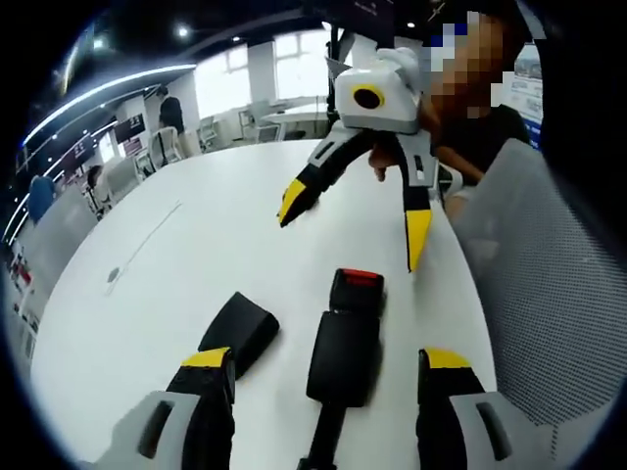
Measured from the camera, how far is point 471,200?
261mm

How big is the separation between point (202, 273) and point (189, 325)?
0.082 metres

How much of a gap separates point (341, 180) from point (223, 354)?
0.396 m

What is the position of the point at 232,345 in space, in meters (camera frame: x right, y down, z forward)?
(-0.078, 0.082, 0.154)

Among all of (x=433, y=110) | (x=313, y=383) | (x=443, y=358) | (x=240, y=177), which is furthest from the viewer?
(x=240, y=177)

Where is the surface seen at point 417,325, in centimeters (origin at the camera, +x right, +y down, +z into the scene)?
(9.4, 7.4, 18.1)

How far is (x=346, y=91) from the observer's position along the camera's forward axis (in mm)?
136

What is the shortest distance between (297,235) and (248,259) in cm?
7.8

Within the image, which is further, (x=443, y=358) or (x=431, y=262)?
(x=431, y=262)

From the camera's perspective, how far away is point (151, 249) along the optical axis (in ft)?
1.009

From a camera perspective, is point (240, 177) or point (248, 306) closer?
point (248, 306)

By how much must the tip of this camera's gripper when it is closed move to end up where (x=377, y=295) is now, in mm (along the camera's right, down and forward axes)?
(46, -18, 65)

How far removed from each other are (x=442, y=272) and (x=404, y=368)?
13.0 cm

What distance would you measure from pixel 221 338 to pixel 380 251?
209mm

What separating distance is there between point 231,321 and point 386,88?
0.239 metres

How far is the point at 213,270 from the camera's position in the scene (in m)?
0.256

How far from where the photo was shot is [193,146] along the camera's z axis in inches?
112.32

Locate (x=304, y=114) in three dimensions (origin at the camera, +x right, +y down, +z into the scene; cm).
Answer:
(-17.2, -125.6, 160.5)

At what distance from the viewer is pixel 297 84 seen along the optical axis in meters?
3.038

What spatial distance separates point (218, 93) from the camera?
3.142 meters

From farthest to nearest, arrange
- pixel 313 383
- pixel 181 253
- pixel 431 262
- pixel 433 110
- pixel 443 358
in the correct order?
pixel 181 253 > pixel 431 262 > pixel 433 110 > pixel 313 383 > pixel 443 358

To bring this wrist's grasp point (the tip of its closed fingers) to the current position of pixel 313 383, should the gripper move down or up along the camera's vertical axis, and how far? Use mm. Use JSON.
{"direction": "down", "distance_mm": 42}

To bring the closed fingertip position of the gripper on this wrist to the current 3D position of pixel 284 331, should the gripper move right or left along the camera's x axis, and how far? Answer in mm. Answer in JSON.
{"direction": "left", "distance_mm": 41}

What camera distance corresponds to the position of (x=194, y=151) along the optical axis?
2906 millimetres

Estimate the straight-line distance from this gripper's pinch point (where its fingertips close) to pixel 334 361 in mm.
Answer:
36

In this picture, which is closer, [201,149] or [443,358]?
[443,358]

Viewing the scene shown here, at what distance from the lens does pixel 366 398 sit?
138 mm
